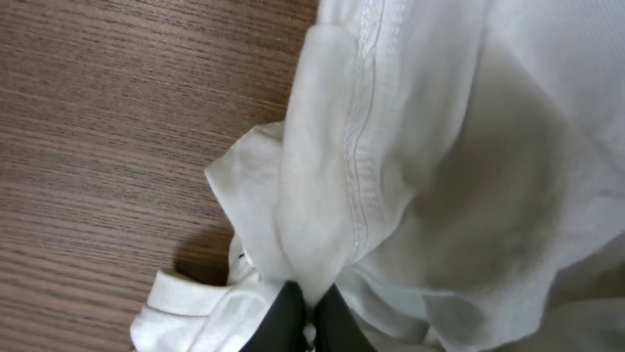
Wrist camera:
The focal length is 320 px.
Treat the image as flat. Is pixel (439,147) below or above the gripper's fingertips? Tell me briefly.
In the image, pixel (439,147) is above the gripper's fingertips.
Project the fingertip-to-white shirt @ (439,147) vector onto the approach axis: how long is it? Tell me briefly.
The white shirt @ (439,147): 0.029 m.
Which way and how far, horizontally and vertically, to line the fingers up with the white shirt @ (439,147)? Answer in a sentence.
Shift it 0.043 m right and 0.035 m up.
